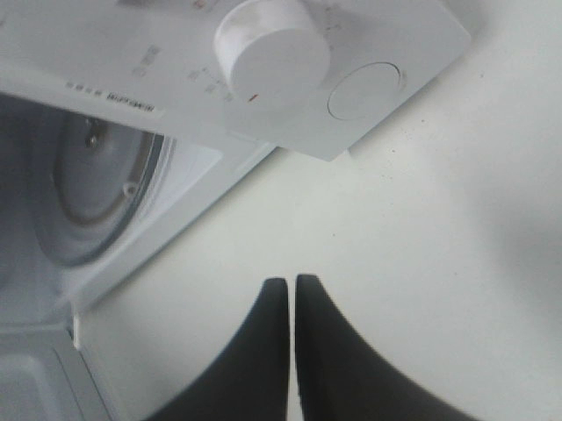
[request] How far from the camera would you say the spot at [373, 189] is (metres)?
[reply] 0.233
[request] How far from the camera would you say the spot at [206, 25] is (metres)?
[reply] 0.142
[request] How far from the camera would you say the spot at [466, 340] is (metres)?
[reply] 0.188
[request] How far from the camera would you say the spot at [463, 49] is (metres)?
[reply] 0.195
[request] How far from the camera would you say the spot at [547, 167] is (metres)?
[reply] 0.183
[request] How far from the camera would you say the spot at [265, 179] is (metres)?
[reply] 0.287
